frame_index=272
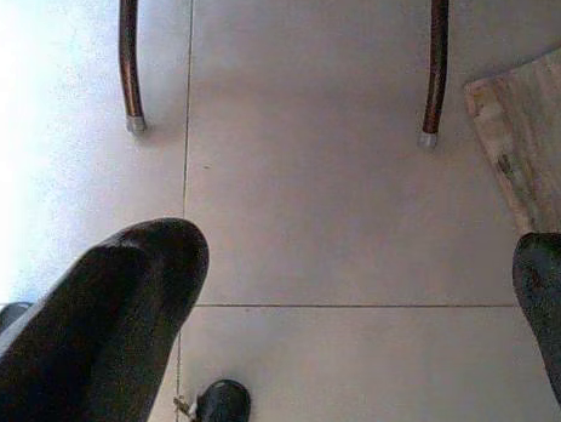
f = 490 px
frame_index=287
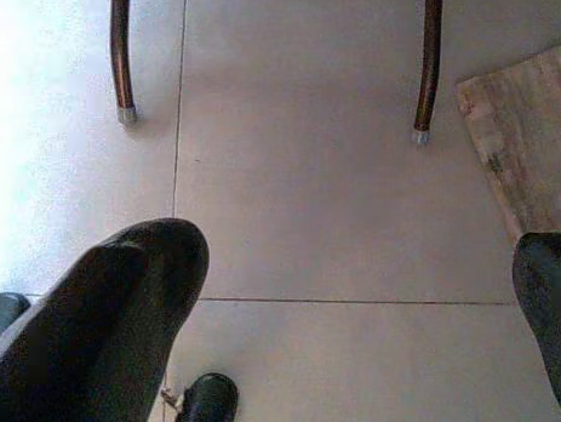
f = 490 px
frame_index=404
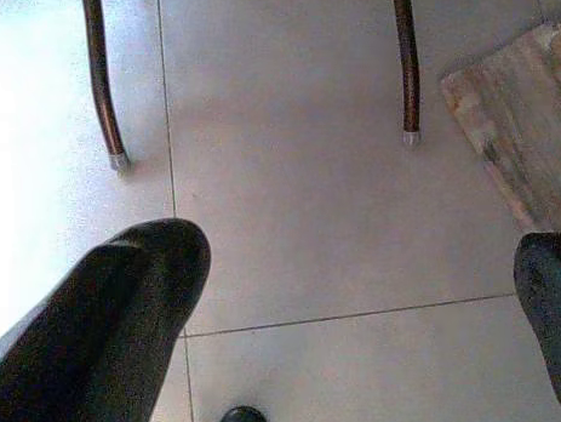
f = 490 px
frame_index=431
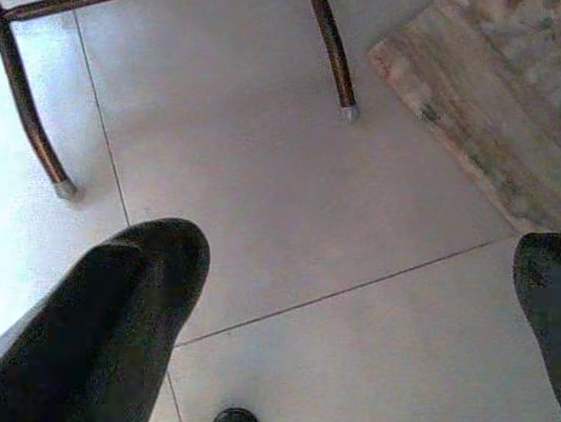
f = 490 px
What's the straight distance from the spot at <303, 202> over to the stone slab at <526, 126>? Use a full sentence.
The spot at <303, 202> and the stone slab at <526, 126> sit about 0.327 m from each other.

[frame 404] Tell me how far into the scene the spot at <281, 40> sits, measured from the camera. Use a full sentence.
The distance from the camera to the spot at <281, 40> comes out to 0.679 m.

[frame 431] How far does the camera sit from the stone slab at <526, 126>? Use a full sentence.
The estimated depth of the stone slab at <526, 126> from the camera is 0.648 m.

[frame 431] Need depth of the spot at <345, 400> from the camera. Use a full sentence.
The distance from the camera to the spot at <345, 400> comes out to 0.601 m.

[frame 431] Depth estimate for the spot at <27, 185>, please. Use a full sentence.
Seen from the camera, the spot at <27, 185> lies at a depth of 0.669 m.

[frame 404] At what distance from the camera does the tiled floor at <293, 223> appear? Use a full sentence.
The tiled floor at <293, 223> is at a depth of 0.644 m.

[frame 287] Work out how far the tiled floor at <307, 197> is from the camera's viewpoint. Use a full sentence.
Measured from the camera, the tiled floor at <307, 197> is 0.647 m away.

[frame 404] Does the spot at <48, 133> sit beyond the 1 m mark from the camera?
no

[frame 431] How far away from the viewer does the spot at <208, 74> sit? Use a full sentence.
Measured from the camera, the spot at <208, 74> is 0.678 m away.

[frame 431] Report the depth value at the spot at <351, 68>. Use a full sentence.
Along the camera's viewing axis, the spot at <351, 68> is 0.679 m out.

